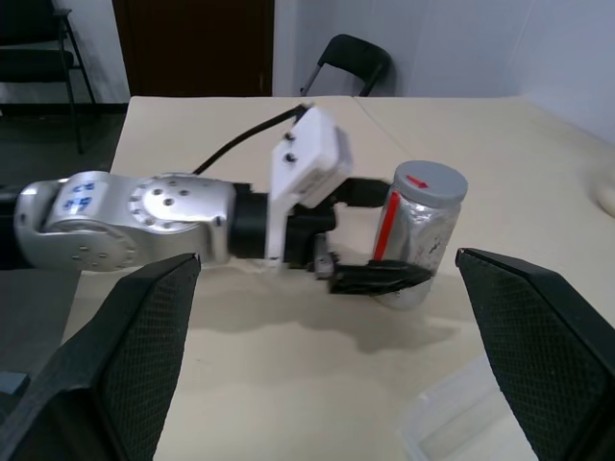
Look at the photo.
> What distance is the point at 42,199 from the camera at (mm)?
Somewhere near 228 millimetres.
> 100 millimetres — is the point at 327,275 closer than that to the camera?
nope
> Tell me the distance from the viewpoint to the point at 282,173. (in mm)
Estimated at 220 millimetres.
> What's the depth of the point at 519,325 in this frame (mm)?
That's 76 millimetres.
